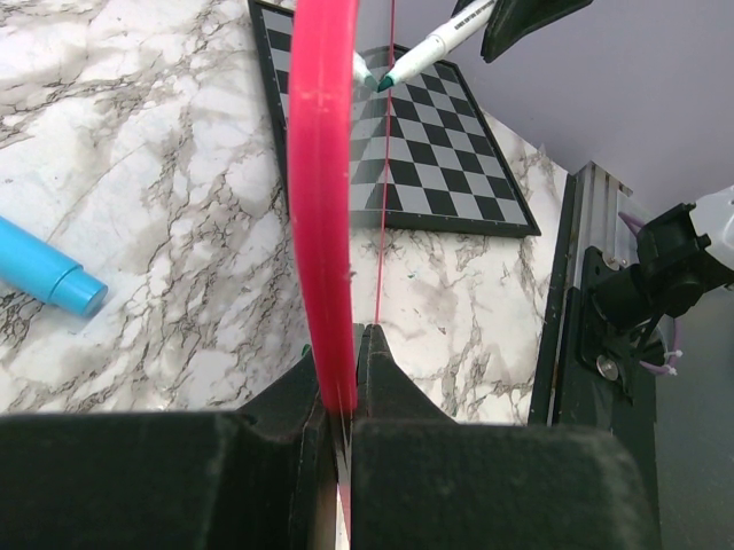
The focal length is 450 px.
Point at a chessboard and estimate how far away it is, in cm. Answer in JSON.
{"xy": [427, 160], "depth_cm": 51.3}
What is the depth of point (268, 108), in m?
0.447
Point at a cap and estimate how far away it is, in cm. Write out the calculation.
Pixel: (77, 292)
Edge pixels: (70, 310), (88, 275)
Apparent size = √((88 - 70)² + (310 - 275)²) = 39 px
Physical size ≈ 2.4 cm
Distance from the camera = focal length · physical size / apparent size = 450 · 2.4 / 39 = 27.7 cm
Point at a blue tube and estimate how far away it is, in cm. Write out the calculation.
Pixel: (31, 264)
Edge pixels: (31, 294), (57, 250)
Apparent size = √((57 - 31)² + (294 - 250)²) = 51 px
Physical size ≈ 3.0 cm
Distance from the camera = focal length · physical size / apparent size = 450 · 3.0 / 51 = 26.5 cm
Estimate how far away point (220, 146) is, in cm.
41.7
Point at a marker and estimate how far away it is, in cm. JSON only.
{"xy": [473, 17], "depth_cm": 17.3}
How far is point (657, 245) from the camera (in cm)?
45.7
